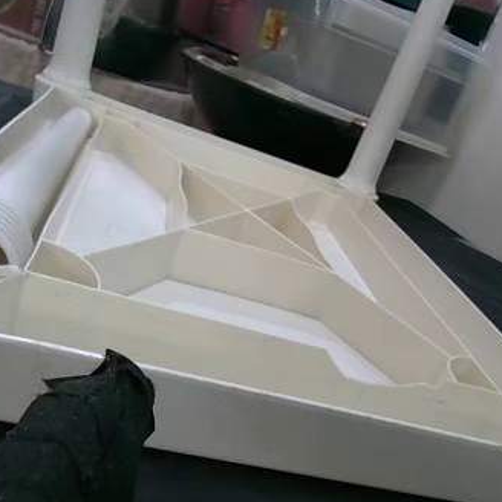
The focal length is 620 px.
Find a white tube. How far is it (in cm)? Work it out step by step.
Position in the image: (77, 37)
Endpoints: (61, 15), (100, 22)
Span in the image = √((100 − 61)² + (22 − 15)²) = 40 px
Actual span ≈ 2.9 cm
Depth = focal length × actual span / span in the image = 620 × 2.9 / 40 = 45.0 cm
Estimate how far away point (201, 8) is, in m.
0.895
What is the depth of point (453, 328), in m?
0.334
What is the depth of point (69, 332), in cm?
19.1
